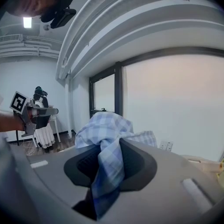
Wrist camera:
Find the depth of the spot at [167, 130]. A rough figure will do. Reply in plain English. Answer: Judging by eye, the spot at [167, 130] is 63 centimeters from the camera.
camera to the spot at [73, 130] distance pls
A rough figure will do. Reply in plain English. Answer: The camera is separated from the spot at [73, 130] by 222 centimeters.
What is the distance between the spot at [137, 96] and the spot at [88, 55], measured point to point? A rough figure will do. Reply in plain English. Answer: Between the spot at [137, 96] and the spot at [88, 55], the distance is 110 centimeters.
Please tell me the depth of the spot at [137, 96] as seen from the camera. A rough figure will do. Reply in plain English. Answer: The z-distance from the camera to the spot at [137, 96] is 86 centimeters.
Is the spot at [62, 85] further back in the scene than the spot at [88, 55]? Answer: Yes
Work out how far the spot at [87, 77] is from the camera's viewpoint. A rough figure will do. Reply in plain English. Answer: The spot at [87, 77] lies at roughly 147 centimeters from the camera.
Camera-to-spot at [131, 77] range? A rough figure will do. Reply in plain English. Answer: The estimated depth of the spot at [131, 77] from the camera is 88 centimeters.
